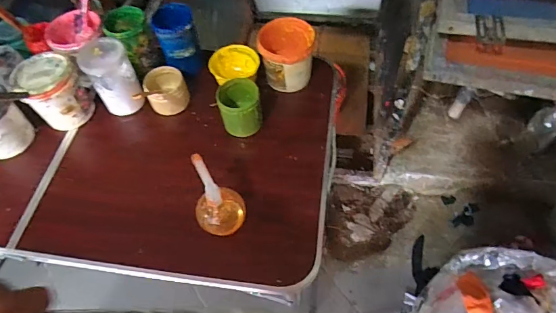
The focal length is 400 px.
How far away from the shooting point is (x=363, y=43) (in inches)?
70.74

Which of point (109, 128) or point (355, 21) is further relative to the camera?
point (355, 21)

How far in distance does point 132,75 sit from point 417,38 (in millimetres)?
647

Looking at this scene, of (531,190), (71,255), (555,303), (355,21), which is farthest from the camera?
(355,21)

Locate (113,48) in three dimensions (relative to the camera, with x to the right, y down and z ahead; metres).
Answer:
(-0.350, -0.230, 0.859)

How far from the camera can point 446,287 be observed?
1109 millimetres

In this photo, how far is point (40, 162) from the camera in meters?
0.906

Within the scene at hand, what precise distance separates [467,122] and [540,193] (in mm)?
342

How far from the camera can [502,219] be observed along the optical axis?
144.1 centimetres

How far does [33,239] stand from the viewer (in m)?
0.799

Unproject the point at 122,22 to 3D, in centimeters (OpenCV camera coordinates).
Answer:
(-35.8, -30.8, 92.9)

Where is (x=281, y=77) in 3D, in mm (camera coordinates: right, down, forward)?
(8, -179, 915)

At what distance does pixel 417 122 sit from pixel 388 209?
1.160 ft

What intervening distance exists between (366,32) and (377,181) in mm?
728

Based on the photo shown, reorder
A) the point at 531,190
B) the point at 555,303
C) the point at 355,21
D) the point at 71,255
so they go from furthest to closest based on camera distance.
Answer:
1. the point at 355,21
2. the point at 531,190
3. the point at 555,303
4. the point at 71,255

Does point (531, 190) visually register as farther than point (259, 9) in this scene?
No

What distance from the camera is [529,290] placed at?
97.5cm

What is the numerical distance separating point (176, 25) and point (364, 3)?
1133 millimetres

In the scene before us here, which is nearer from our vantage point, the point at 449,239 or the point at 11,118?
the point at 11,118

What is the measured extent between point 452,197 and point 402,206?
19.5 cm

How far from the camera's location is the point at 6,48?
94.2 centimetres

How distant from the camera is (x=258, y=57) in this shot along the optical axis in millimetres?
957

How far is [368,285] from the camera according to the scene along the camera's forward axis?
4.551 ft
